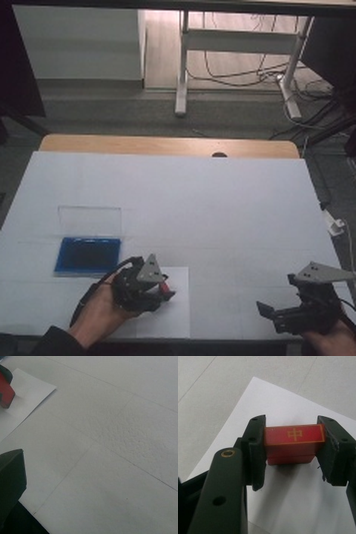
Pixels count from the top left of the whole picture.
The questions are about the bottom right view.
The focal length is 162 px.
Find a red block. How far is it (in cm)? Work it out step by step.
Pixel: (291, 443)
Opposite edges: (266, 446), (323, 442)
Span in the image = √((323 − 266)² + (446 − 442)²) = 57 px
Actual span ≈ 2.8 cm
Distance = focal length × actual span ÷ span in the image = 162 × 2.8 ÷ 57 = 8.0 cm
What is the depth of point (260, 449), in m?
0.072
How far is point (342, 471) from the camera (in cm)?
7.6
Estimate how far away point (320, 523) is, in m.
0.108
